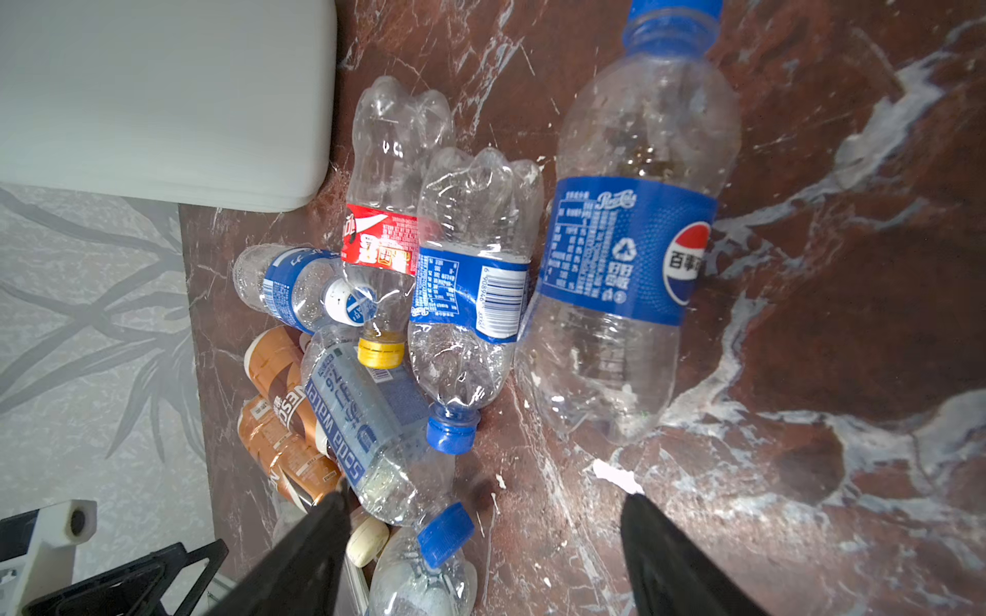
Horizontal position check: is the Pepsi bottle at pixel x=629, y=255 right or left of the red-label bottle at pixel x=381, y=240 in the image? Right
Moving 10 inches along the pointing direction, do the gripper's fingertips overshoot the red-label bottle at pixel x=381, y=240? Yes
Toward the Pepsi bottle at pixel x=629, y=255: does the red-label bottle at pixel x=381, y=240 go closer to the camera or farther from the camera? Closer
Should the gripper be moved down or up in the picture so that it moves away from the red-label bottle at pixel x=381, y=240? Down
